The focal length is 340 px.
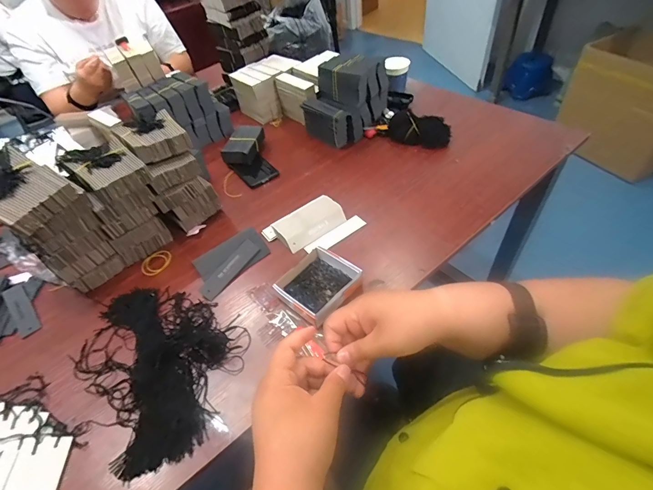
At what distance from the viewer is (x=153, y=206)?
2.080 ft

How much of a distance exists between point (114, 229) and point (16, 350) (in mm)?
247

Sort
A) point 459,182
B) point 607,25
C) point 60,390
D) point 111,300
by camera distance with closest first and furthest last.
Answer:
1. point 60,390
2. point 111,300
3. point 459,182
4. point 607,25

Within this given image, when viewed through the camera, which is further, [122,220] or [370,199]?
[370,199]

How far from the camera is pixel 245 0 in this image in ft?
2.910

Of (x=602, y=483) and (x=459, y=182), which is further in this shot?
(x=459, y=182)

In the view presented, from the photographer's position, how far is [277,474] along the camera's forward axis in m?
0.246

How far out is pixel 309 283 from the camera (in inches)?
22.74

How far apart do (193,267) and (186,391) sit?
23.4cm

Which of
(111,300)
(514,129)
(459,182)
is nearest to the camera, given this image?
(111,300)

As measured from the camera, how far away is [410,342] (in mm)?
321

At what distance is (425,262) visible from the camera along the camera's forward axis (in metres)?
0.587

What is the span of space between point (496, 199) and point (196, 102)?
73.3cm

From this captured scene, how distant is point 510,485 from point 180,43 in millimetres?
1480

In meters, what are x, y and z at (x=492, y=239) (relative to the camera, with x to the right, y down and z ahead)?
(0.668, -0.021, 1.375)

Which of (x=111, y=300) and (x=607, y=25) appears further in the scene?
(x=607, y=25)

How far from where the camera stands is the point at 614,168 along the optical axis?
2104 millimetres

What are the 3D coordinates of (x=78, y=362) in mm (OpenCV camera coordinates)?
(-388, 184, 536)

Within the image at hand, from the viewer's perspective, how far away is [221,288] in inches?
23.57

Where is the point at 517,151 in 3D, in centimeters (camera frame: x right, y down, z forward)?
(46.4, -22.6, 83.2)

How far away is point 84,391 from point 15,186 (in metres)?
0.314

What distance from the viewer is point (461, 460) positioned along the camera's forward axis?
0.782ft

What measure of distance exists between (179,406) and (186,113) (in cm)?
68.9
